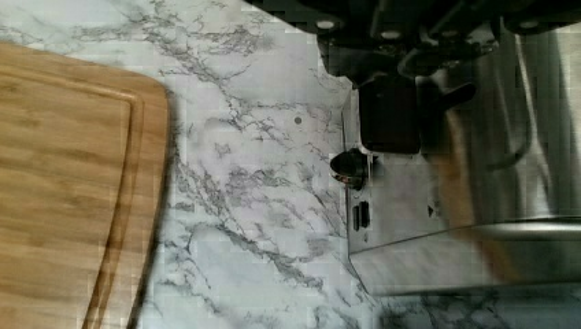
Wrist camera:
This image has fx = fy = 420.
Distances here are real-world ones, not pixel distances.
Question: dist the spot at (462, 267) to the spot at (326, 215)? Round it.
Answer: 15 centimetres.

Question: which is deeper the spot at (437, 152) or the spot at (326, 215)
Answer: The spot at (326, 215).

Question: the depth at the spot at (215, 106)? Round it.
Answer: 33 centimetres.

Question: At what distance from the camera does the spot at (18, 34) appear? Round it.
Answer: 32 centimetres.

